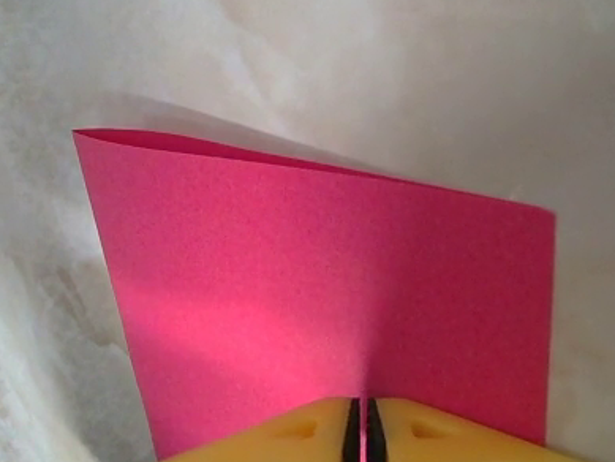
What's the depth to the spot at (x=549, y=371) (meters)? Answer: 0.069 meters
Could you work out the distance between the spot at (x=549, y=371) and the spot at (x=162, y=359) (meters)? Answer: 0.094 meters
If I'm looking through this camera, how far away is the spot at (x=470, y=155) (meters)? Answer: 0.068 meters
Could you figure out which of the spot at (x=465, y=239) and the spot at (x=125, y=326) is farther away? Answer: The spot at (x=125, y=326)
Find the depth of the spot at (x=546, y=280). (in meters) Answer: 0.065 meters
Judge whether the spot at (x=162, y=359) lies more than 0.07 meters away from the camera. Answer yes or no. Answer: Yes
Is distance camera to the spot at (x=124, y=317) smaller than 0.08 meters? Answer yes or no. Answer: No
